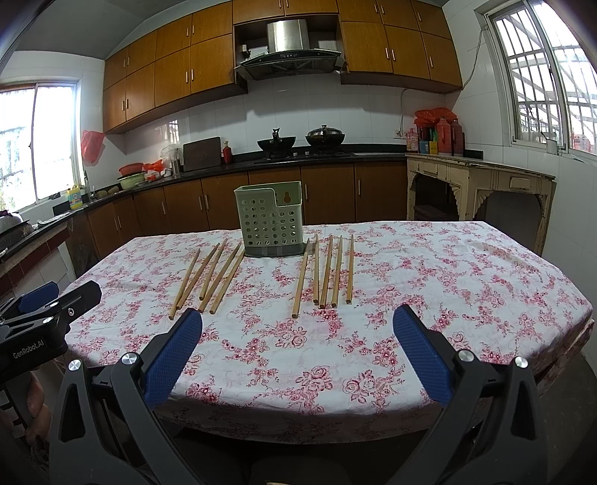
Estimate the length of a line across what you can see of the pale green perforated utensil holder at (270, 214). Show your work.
Actual size: about 12.7 cm
Edges: (240, 222), (301, 217)
Size in the image = sqrt((301 - 240)^2 + (222 - 217)^2) = 61 px
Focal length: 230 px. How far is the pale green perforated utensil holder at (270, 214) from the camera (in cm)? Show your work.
Depth = focal length * actual size / size in the image = 230 * 12.7 / 61 = 47.9 cm
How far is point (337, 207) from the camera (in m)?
1.66
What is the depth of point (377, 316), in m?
0.28
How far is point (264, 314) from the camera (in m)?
0.31
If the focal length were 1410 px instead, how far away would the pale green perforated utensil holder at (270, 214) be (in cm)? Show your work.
Depth = focal length * actual size / size in the image = 1410 * 12.7 / 61 = 293.6 cm
